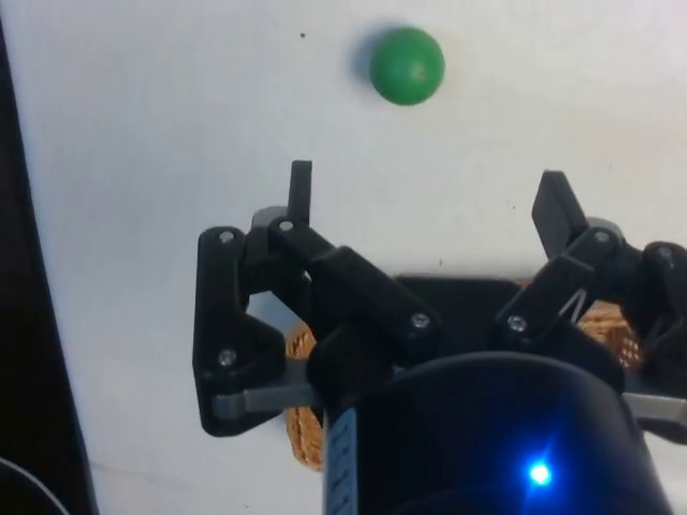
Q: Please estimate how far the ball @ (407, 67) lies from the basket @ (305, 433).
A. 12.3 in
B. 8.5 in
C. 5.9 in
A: A. 12.3 in
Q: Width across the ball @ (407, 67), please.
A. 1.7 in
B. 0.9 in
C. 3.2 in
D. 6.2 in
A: A. 1.7 in
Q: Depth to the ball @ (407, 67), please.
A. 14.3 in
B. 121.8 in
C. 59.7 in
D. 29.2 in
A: A. 14.3 in
